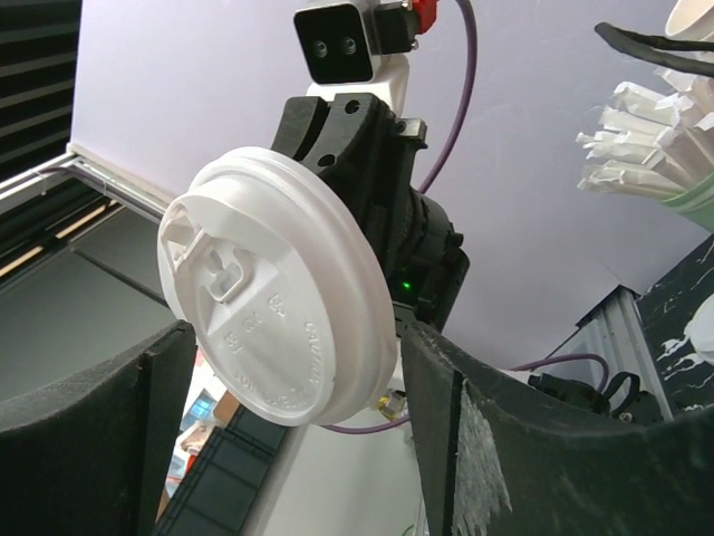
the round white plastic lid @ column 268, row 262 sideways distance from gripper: left 0.6 centimeters
